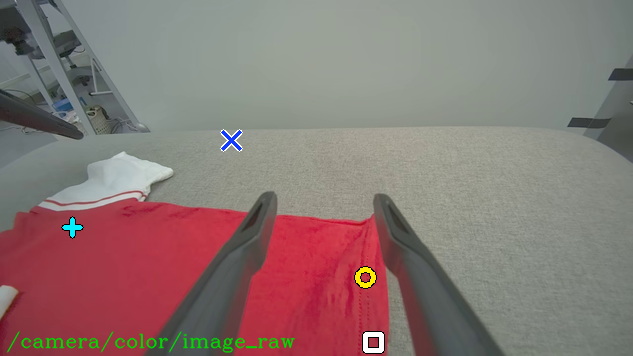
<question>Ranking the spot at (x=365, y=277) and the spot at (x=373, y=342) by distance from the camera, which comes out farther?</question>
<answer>the spot at (x=365, y=277)</answer>
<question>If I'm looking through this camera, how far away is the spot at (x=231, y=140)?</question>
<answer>~39.7 cm</answer>
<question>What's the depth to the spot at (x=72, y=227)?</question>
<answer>~26.6 cm</answer>
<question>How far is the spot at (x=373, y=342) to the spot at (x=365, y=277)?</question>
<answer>~3.9 cm</answer>
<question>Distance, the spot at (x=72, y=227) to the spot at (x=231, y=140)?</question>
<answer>~22.4 cm</answer>
